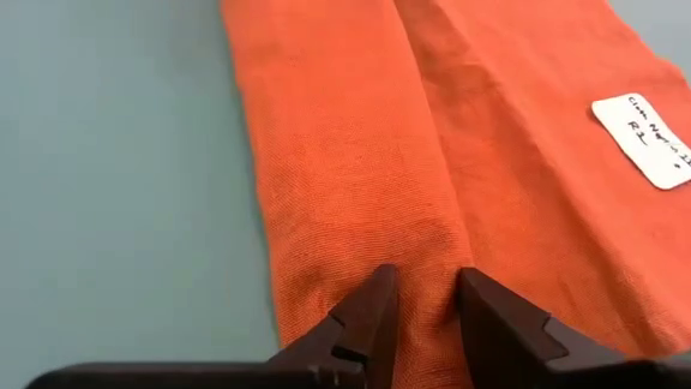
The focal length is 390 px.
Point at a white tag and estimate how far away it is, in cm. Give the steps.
Location: (660, 154)
Edge pixels: (609, 99), (685, 180)
Size in the image = √((685 − 609)² + (180 − 99)²) = 111 px
Real size ≈ 4.6 cm
Depth = focal length × real size ÷ size in the image = 390 × 4.6 ÷ 111 = 16.2 cm
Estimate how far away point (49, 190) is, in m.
0.112
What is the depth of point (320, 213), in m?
0.120
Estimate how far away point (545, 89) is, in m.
0.166
